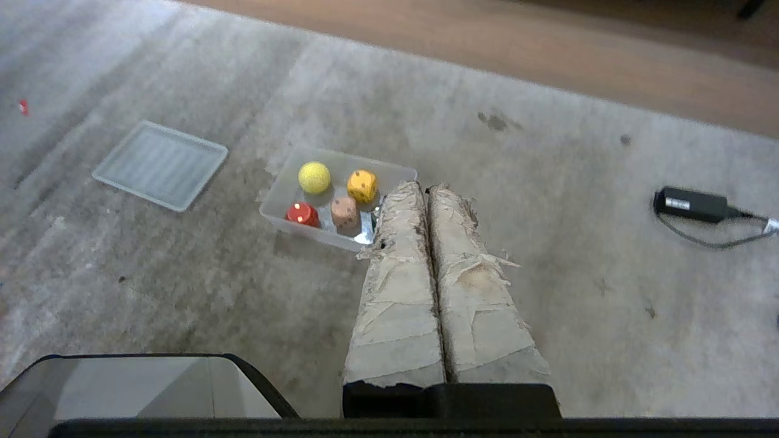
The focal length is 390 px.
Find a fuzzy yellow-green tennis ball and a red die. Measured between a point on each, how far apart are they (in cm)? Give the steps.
Fuzzy yellow-green tennis ball: pixel (314, 174), depth ≈ 79.9 cm
Red die: pixel (301, 213), depth ≈ 76.1 cm
Difference across the image ≈ 8.3 cm
Depth difference = 79.9 - 76.1 = 3.8 cm
Straight-line distance = sqrt(difference across the image^2 + depth difference^2) = sqrt(8.3^2 + 3.8^2) = 9.1 cm
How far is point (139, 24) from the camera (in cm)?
118.8
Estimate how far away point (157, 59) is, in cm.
109.9
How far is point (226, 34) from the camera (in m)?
1.13
